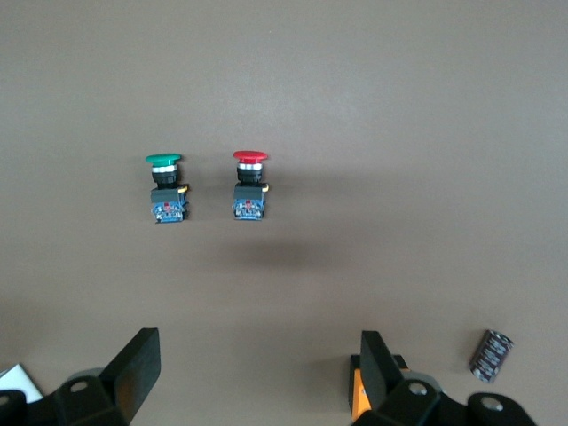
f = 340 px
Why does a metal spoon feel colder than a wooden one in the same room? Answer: Metal conducts heat away from your hand faster than wood does.
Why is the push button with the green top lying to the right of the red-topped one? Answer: It isn't; the green-topped one is to the left of the red-topped one.
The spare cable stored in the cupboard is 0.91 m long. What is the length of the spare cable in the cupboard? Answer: The spare cable is 0.91 m long.
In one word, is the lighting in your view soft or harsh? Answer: Soft
What distance along the pointing axis separates the jaws from the black cylinder at (490,356)? (in cm) Answer: 26.1
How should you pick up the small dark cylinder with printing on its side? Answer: Grip gently across its sides.
What's the left-right and up-down distance between where the gripper is pointing and the black cylinder at (490,356)? (in cm) Count left and down as positive. Answer: [-27.9, +15.7]
